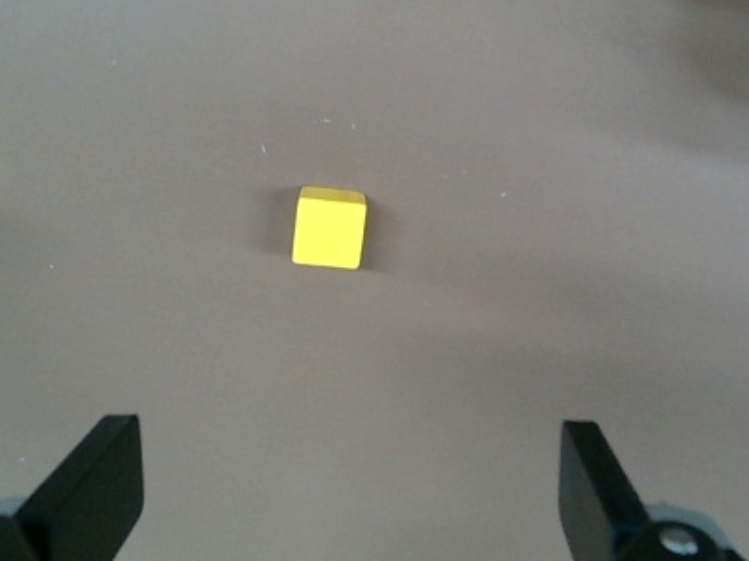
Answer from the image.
Q1. The yellow block at (332, 216) closer than 30 centimetres to the fingertips?
A1. no

